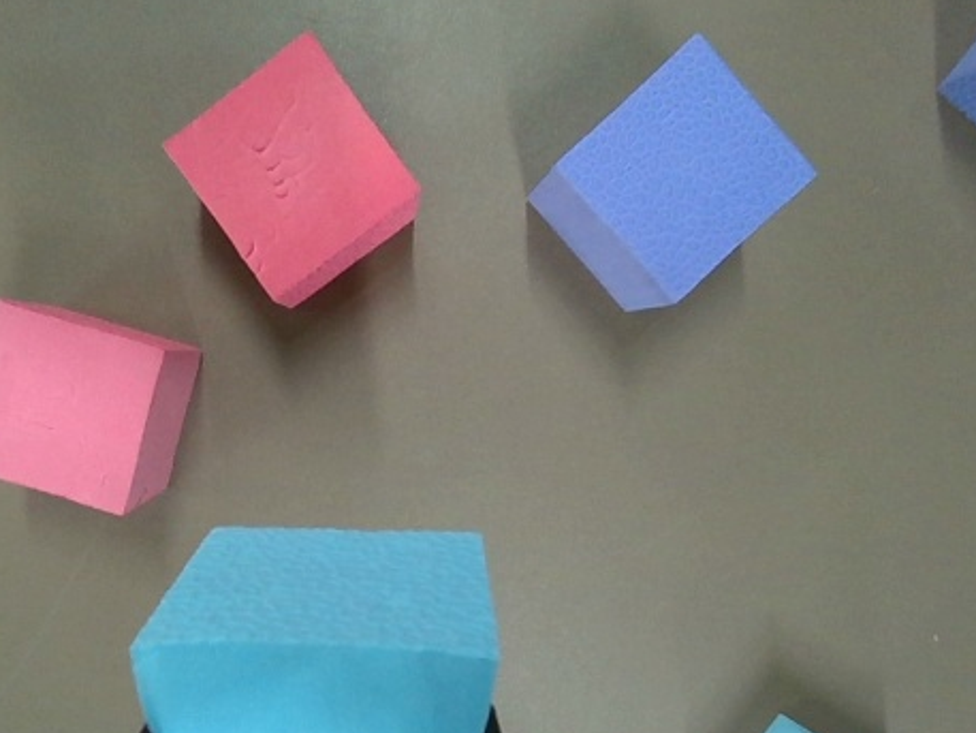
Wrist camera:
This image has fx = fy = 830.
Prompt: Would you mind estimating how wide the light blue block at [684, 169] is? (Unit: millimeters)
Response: 75

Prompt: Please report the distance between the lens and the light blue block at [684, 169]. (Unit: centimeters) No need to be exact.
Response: 26

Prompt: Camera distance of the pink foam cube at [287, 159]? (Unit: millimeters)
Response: 264

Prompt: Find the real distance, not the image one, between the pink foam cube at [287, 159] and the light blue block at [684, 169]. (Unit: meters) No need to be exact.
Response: 0.13

